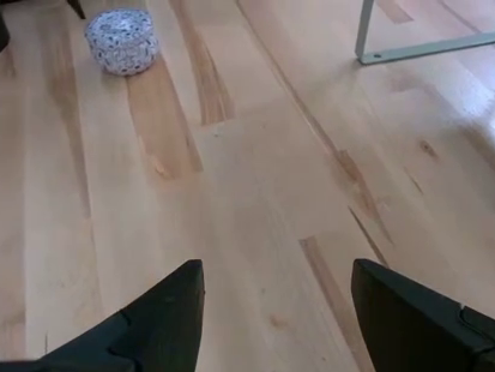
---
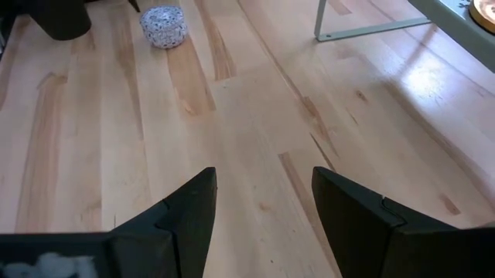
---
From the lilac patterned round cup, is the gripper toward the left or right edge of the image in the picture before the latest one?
right
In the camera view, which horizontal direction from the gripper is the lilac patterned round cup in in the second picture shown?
left
